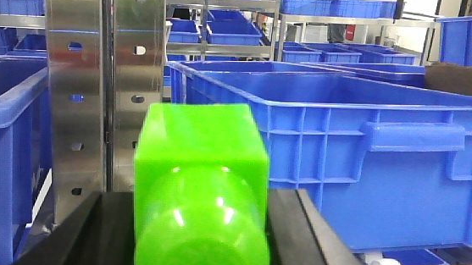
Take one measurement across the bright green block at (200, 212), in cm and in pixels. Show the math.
True size ≈ 2.8 cm
Edges: (135, 212), (265, 212)
Apparent size = 265 - 135 = 130 px
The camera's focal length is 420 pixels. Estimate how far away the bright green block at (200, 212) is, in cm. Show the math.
Distance = focal length · true size / apparent size = 420 · 2.8 / 130 = 9.0 cm
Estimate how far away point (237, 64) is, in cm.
94.9
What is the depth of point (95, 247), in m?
0.094
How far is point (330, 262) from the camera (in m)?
0.084
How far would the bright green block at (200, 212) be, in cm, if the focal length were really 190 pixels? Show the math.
Distance = focal length · true size / apparent size = 190 · 2.8 / 130 = 4.1 cm
